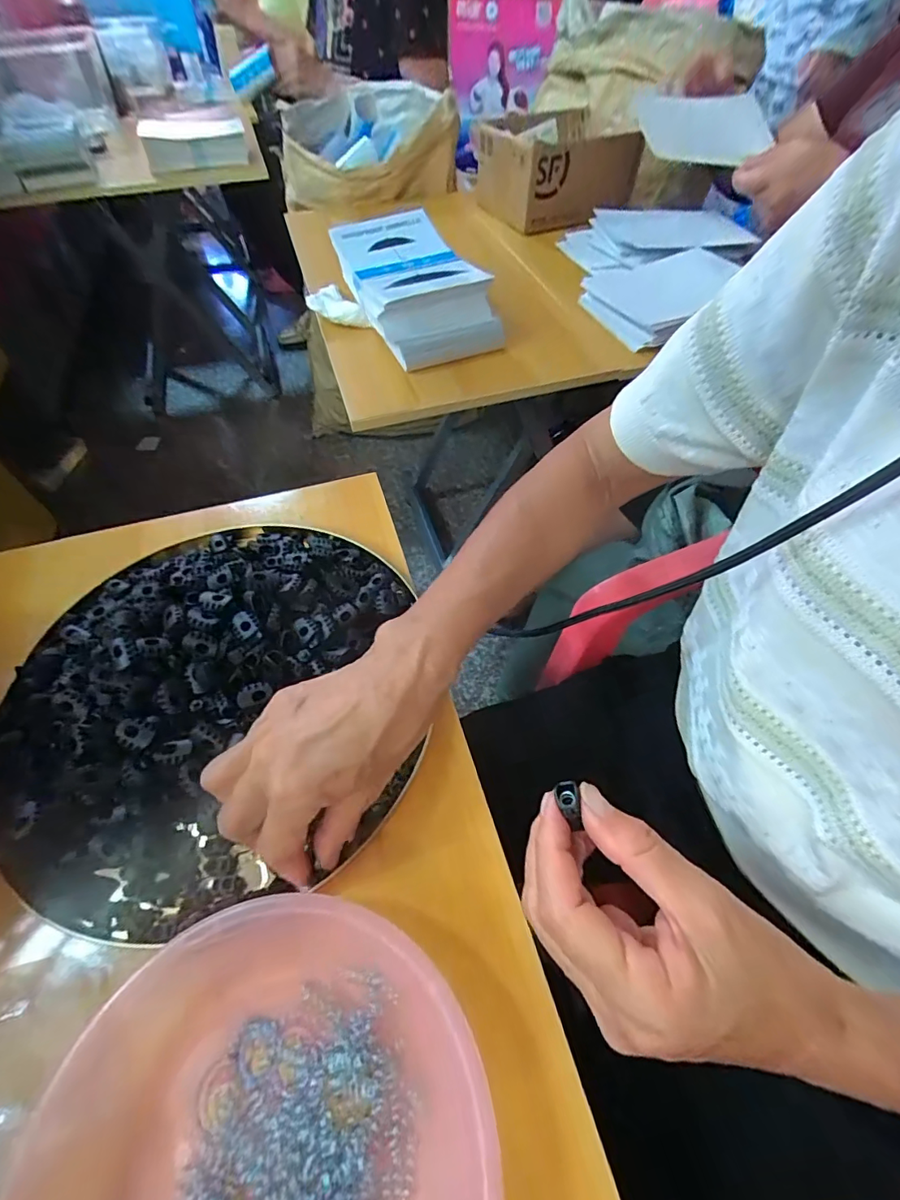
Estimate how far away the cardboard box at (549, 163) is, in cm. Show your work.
Endpoints: (477, 171), (638, 171)
Actual span ≈ 24.9 cm
Apparent span = 638 - 477 = 161 px
Focal length ≈ 480 px
Depth = focal length * actual span / apparent span = 480 * 24.9 / 161 = 74.2 cm
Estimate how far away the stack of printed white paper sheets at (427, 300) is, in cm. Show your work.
Endpoints: (399, 212), (439, 365)
Actual span ≈ 17.9 cm
Apparent span = sqrt((439 - 399)^2 + (365 - 212)^2) = 158 px
Depth = focal length * actual span / apparent span = 480 * 17.9 / 158 = 54.4 cm
